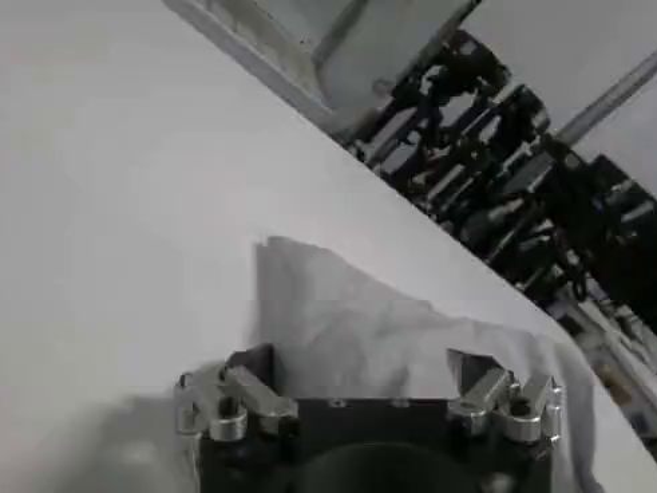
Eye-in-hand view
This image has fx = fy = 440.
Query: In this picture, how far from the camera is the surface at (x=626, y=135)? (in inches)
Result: Along the camera's viewing axis, the surface at (x=626, y=135) is 75.9 in out.
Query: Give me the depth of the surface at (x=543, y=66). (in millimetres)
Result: Looking through the camera, the surface at (x=543, y=66) is about 1645 mm away.
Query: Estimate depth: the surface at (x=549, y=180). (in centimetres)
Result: The surface at (x=549, y=180) lies at roughly 139.3 cm from the camera.
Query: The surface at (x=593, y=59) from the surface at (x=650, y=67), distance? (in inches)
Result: Going straight from the surface at (x=593, y=59) to the surface at (x=650, y=67) covers 10.9 in.
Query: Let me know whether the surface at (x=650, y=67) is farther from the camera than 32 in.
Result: yes
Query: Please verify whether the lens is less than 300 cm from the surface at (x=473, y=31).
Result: yes
